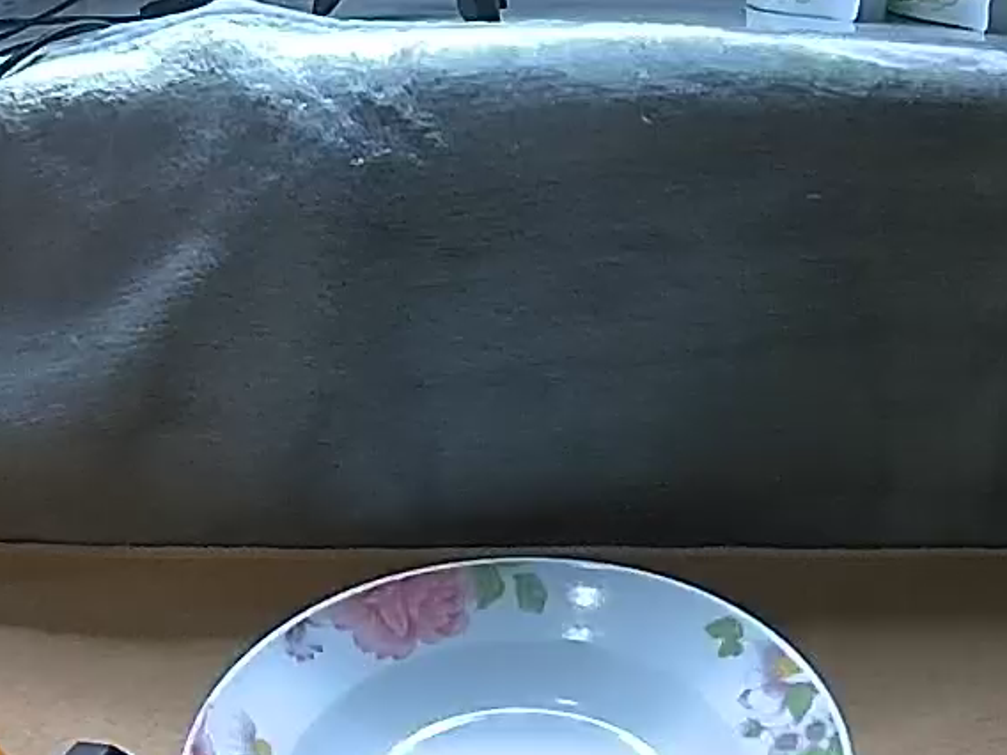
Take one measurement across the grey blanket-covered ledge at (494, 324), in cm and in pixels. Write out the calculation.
Physical span ~ 17.1 cm
Opposite edges: (490, 544), (500, 25)
Span in the image = sqrt((500 - 490)**2 + (544 - 25)**2) = 519 px
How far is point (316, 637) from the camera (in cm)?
32.5
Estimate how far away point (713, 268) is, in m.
0.331
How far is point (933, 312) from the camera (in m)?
0.338
